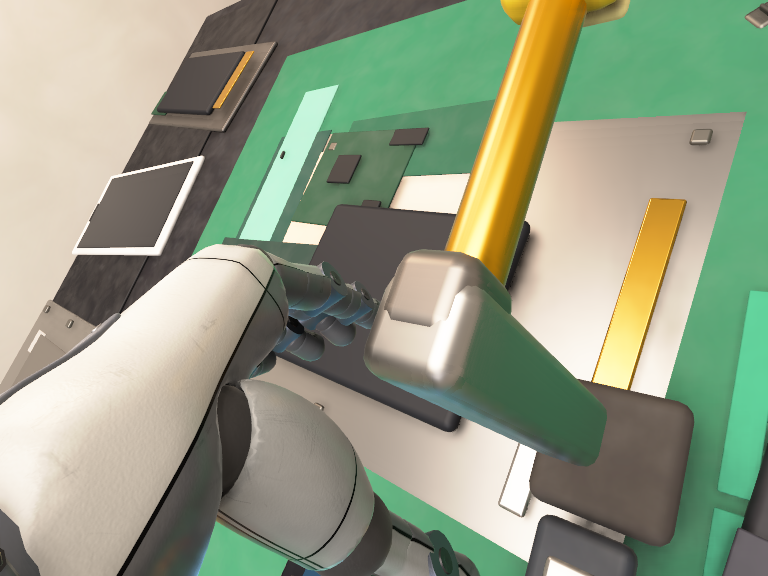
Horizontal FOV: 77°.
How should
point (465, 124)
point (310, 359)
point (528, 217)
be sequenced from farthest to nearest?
point (465, 124) → point (528, 217) → point (310, 359)

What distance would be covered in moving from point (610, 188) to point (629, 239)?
0.057 metres

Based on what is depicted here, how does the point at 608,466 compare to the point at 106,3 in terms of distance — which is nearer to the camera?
the point at 608,466

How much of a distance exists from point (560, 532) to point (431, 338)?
248mm

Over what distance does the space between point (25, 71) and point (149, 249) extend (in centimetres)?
100.3

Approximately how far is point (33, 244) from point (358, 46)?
130.2 centimetres

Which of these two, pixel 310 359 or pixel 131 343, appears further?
pixel 310 359

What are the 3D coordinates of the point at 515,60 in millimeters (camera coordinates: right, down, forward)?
(48, -83, 176)

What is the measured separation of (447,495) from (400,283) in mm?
319

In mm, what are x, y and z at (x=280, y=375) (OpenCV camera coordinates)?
(-124, 105, 579)

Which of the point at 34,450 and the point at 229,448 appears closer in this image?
the point at 34,450

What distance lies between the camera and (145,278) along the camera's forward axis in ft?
2.955

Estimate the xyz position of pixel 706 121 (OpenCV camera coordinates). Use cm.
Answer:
(27.4, -14.1, 41.0)

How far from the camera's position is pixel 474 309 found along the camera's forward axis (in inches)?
5.20

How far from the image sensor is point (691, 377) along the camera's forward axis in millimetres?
342

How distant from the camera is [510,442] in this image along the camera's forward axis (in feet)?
1.294

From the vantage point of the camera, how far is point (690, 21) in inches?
18.01

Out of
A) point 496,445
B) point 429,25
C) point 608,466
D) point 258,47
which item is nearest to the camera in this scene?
point 608,466

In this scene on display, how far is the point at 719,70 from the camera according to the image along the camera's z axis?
0.422 metres

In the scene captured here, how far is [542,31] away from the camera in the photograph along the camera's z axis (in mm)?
174

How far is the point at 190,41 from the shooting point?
1.812 metres

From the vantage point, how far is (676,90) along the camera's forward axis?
43.7cm

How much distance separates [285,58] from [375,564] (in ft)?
3.254
